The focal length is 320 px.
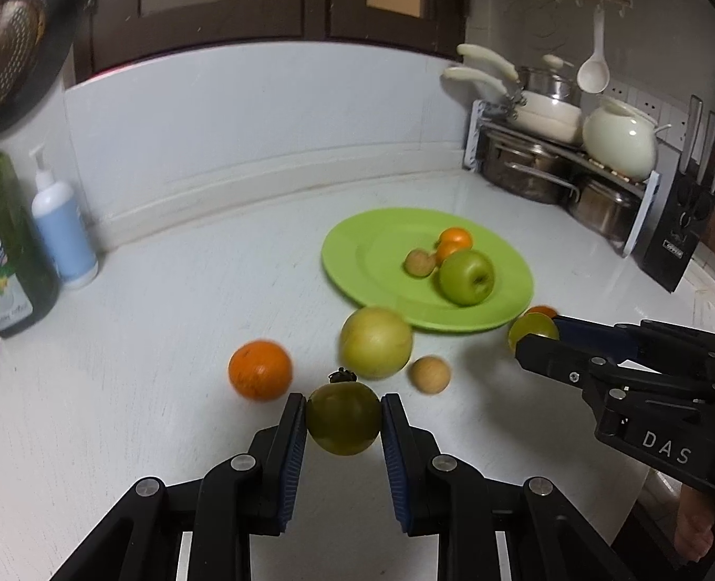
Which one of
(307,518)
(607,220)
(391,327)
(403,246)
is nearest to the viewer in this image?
(307,518)

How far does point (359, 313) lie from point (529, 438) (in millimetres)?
149

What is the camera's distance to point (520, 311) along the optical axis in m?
0.26

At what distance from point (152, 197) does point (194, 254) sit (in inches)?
5.25

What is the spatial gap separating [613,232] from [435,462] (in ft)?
2.11

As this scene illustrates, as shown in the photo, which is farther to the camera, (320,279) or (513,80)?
(513,80)

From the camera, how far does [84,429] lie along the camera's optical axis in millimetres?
160

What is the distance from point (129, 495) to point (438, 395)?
19.9cm

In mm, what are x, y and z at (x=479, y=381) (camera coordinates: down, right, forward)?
(66, 93, 224)

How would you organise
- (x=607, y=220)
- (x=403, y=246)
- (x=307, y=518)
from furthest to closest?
(x=607, y=220)
(x=403, y=246)
(x=307, y=518)

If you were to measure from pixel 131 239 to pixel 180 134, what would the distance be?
0.529 ft

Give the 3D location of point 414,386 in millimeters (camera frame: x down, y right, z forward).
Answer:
(67, 40, 218)

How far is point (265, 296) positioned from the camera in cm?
28.9

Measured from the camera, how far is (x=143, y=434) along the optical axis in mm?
168

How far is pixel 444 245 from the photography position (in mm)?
318

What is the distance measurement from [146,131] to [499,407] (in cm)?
49.4

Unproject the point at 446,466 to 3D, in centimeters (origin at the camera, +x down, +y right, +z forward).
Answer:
(4.4, 2.3, 7.0)

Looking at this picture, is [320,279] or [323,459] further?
[320,279]

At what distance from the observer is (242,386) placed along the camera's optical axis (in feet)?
0.60

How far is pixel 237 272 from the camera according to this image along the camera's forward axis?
1.039ft

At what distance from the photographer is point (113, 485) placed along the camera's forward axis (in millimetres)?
134

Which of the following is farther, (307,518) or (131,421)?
(131,421)

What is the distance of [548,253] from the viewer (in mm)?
394
